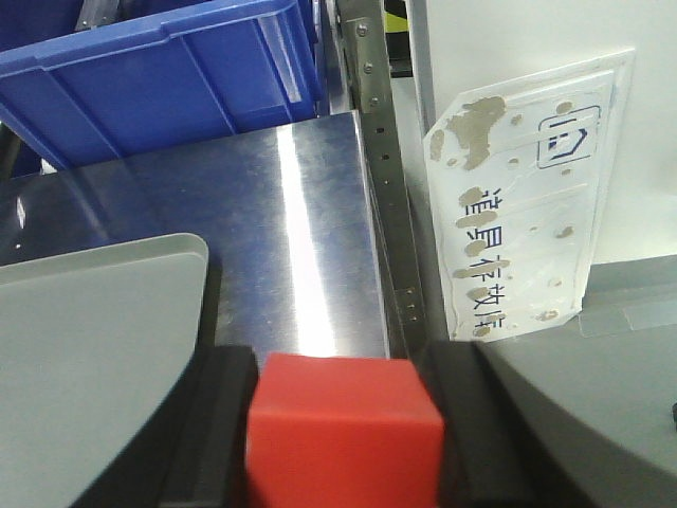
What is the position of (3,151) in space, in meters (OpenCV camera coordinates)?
(-0.416, -0.099, 0.651)

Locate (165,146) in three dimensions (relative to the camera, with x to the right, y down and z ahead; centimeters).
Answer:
(-19.6, -9.6, 58.8)

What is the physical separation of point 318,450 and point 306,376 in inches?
0.62

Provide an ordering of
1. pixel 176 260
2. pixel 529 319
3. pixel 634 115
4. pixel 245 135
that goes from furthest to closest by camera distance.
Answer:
1. pixel 529 319
2. pixel 634 115
3. pixel 245 135
4. pixel 176 260

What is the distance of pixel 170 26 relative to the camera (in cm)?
48.0

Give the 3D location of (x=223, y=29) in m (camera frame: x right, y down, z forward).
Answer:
(-0.107, -0.187, 0.485)

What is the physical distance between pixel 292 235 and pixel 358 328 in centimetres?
11.3

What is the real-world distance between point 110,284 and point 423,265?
78.8cm

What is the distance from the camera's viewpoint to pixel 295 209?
46.9 centimetres

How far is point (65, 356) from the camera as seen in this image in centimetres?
40.6

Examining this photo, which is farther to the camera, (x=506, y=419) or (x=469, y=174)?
(x=469, y=174)

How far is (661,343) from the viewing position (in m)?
1.121

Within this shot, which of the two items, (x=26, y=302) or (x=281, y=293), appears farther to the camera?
(x=26, y=302)

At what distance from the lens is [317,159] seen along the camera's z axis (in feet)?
1.678

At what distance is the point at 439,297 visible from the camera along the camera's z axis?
3.784 ft

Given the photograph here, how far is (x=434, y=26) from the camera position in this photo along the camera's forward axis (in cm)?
74.5

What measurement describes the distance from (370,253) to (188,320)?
5.92 inches

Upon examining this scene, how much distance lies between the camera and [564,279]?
3.612 feet

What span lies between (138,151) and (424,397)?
56.6 cm

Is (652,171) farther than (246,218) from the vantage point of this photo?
Yes

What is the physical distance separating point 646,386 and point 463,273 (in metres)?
0.441

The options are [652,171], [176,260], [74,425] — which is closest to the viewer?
[74,425]

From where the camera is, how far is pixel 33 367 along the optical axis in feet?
1.329
